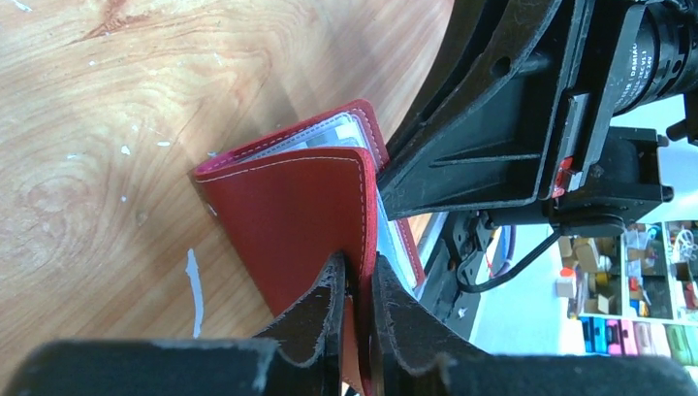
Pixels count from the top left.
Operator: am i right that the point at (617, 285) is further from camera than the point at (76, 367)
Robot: Yes.
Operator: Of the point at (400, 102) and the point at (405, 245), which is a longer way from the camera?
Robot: point at (400, 102)
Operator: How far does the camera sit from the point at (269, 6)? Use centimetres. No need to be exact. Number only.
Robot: 20
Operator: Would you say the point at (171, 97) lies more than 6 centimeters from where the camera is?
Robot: Yes.
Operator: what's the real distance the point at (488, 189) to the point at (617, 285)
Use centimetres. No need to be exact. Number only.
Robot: 477
